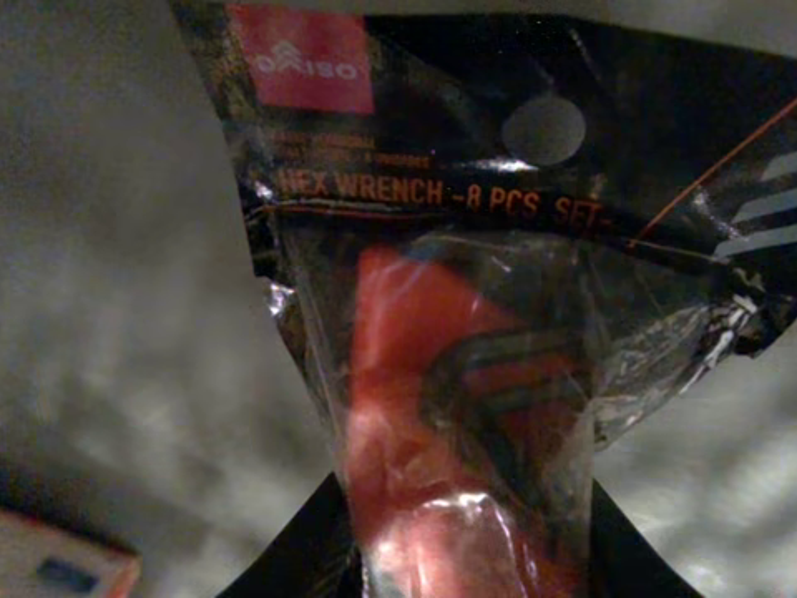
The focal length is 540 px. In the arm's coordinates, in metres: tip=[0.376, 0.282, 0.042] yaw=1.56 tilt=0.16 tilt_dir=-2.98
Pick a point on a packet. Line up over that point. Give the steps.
Packet: pixel (563, 198)
Spot straight below the gripper: (460, 430)
Offset right in the image ≈ 0.017 m
Offset up in the image ≈ 0.049 m
Image right, in the arm's axes = (cos(yaw), sin(yaw)) = (cos(1.56), sin(1.56)) = (0.011, 1.000)
Image up, in the arm's axes = (-sin(yaw), cos(yaw)) = (-1.000, 0.011)
Move = offset right × image right + offset up × image up = 0.017 × (0.011, 1.000) + 0.049 × (-1.000, 0.011) = (-0.049, 0.018) m
Target = tip + move = (0.376, 0.282) + (-0.049, 0.018) = (0.327, 0.300) m
Distance to move = √((-0.049)² + 0.018²) = 0.052 m
Lined up before moving (within 0.02 m)? 0.052 ≥ 0.02, so no
